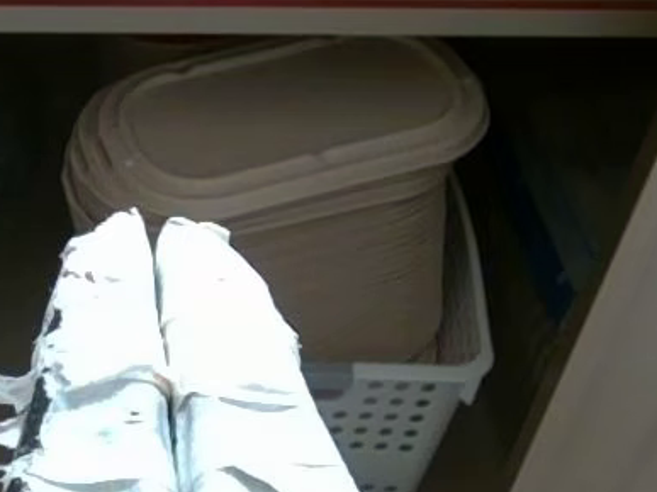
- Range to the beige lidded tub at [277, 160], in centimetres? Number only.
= 62.8
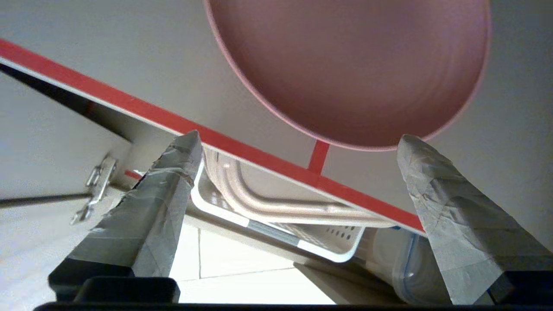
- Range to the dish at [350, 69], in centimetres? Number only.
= 18.0
